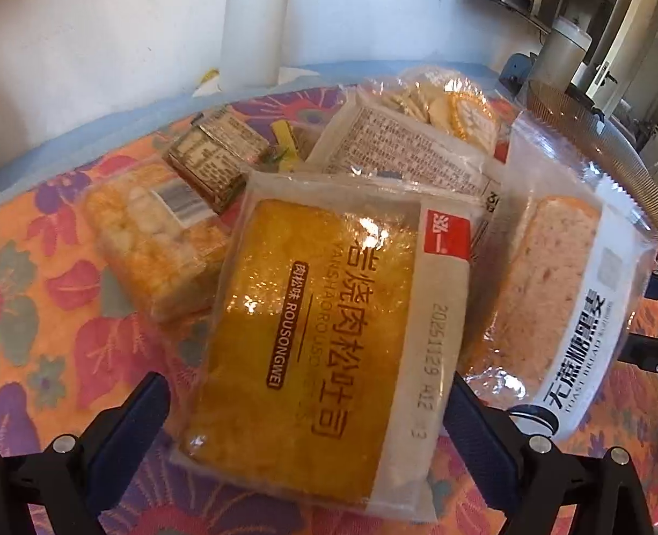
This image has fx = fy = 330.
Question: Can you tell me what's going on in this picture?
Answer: A gripper's dark jaws are on either side of a packaged bread on a colorful floral cloth, with several other wrapped snacks around it.

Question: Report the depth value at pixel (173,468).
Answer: 8.9 cm.

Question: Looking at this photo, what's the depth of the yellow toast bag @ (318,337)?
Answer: 9.4 cm.

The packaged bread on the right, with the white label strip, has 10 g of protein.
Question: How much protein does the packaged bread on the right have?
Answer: 10 g of protein

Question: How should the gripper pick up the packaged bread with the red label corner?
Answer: Gently, without squashing it.

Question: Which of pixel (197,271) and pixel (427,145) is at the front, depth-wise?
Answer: Pixel (197,271).

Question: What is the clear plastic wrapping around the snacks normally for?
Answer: It keeps the food fresh and clean until it is eaten.

